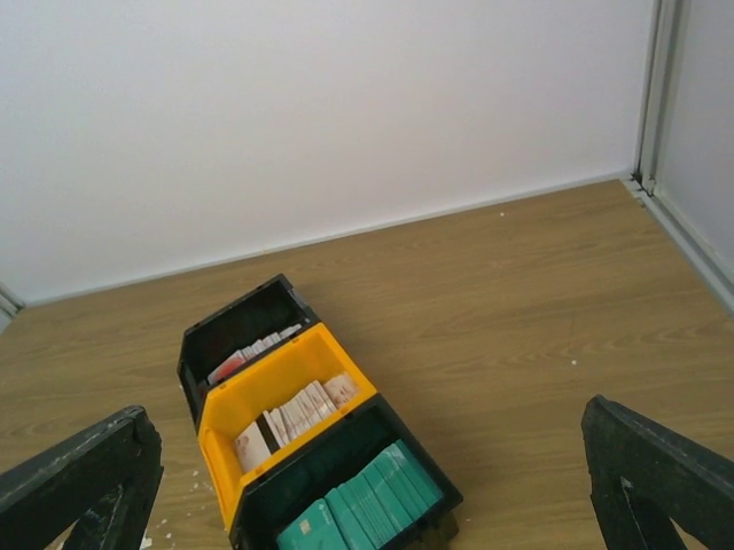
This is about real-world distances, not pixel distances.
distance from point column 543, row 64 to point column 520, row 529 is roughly 548 mm
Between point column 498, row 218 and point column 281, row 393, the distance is 402 mm.
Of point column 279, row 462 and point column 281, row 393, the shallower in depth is point column 279, row 462.
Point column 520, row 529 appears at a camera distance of 366 mm.
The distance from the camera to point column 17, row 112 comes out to 642 mm.
